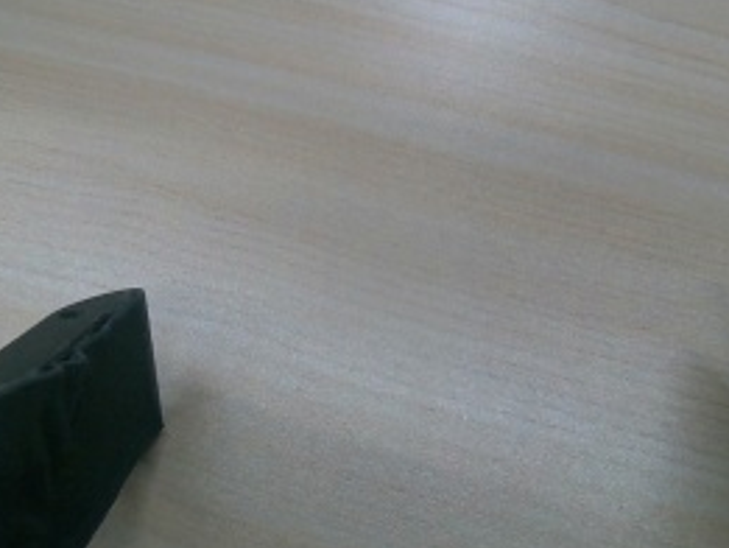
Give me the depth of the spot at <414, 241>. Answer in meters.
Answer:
0.118 meters.
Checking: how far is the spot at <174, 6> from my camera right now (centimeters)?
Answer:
14.5 centimeters.
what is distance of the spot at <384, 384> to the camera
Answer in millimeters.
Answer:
107 millimeters.
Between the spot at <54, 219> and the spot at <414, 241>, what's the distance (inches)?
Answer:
2.8 inches.
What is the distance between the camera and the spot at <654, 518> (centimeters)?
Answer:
9.7 centimeters.
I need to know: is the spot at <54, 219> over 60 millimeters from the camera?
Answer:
Yep.
